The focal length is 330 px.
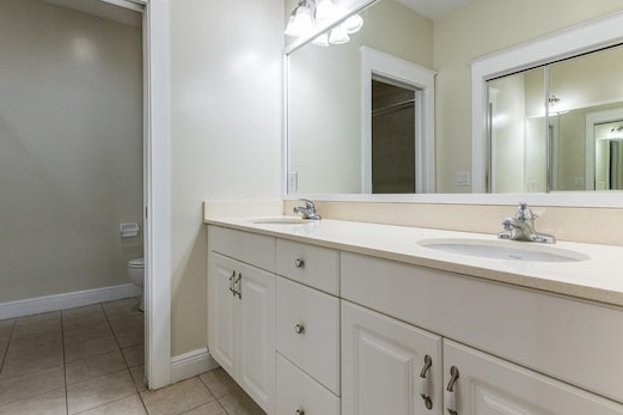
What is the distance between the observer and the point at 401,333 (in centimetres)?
80

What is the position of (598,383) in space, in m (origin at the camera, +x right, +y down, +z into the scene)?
(0.43, 0.27, 0.53)

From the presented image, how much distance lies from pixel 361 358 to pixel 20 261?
111 inches

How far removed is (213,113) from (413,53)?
104 cm

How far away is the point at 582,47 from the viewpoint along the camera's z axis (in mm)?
964

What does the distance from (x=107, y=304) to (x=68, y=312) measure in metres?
0.27

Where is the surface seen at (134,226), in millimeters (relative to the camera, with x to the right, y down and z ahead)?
(-1621, 173, 2967)

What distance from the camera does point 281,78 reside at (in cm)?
202

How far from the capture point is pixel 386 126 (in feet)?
5.11

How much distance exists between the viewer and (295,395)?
1.13 meters

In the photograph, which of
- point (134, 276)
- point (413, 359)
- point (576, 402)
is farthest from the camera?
point (134, 276)

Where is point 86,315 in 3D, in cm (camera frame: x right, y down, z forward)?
(-173, 83, 251)

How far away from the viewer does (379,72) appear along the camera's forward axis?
157 cm

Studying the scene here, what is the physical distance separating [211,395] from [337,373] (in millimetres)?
910

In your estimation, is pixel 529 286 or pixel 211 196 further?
pixel 211 196

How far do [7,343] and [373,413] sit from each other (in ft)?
7.74

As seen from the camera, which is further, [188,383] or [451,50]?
[188,383]

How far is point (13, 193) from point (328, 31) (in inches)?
101

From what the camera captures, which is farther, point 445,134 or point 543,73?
point 445,134

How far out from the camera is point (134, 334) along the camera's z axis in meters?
2.20

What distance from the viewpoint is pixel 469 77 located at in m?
1.25

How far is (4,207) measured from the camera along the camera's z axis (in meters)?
2.38

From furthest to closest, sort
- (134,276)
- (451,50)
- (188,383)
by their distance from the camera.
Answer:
(134,276) → (188,383) → (451,50)
